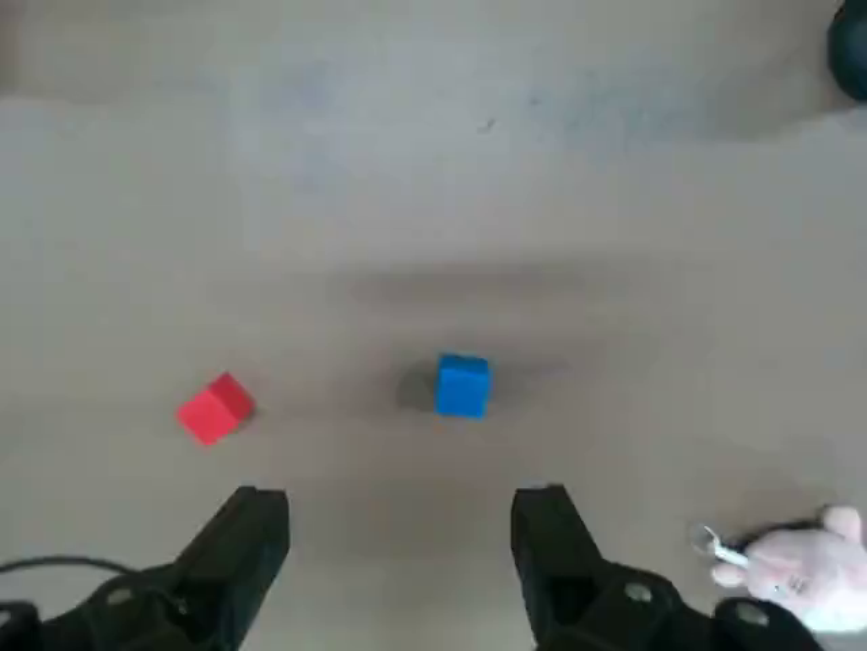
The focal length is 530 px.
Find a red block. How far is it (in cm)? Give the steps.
Location: (214, 410)
Edges: (189, 433), (245, 388)
Span in pixels = √((245 - 189)² + (433 - 388)²) = 72 px
Real span ≈ 5.1 cm
Depth = focal length · real span / span in pixels = 530 · 5.1 / 72 = 37.5 cm
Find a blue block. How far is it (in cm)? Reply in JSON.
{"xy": [461, 385], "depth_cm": 37.4}
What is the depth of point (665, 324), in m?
0.399
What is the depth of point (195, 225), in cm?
37.7
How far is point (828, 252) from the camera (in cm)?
38.5
